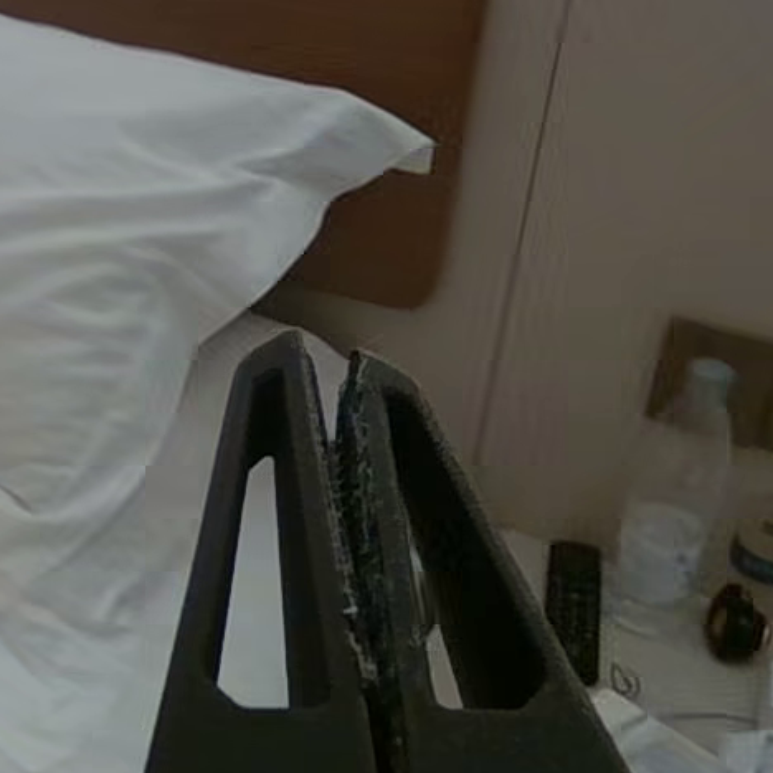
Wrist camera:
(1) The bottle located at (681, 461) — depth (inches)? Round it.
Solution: 32 in.
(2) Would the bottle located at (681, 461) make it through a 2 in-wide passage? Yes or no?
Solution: No.
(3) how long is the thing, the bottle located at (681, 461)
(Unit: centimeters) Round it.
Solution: 22 cm.
